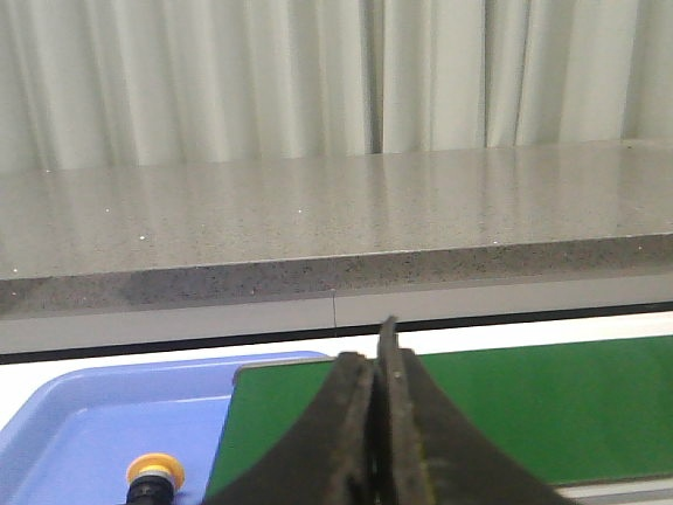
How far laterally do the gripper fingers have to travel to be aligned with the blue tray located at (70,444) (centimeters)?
left 24.2 cm
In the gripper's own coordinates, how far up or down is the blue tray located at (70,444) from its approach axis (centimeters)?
down 23.5 cm
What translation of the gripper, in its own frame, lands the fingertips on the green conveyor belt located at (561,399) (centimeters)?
right 12.8 cm, then down 15.2 cm, then forward 22.9 cm
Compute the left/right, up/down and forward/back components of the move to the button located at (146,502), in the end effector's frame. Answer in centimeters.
left 14.2 cm, then down 20.3 cm, then forward 19.6 cm
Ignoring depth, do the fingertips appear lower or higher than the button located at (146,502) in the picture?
higher
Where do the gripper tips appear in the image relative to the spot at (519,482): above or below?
above
